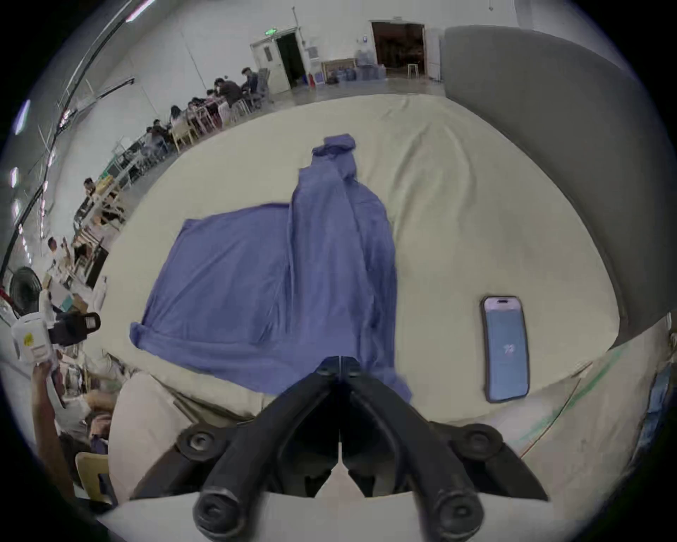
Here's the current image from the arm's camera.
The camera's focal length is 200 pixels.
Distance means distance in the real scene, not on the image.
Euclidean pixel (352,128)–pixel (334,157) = 9.5 inches
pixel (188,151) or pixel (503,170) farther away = pixel (188,151)
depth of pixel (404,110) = 25.8 inches
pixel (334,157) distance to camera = 18.8 inches
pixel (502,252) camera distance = 10.6 inches
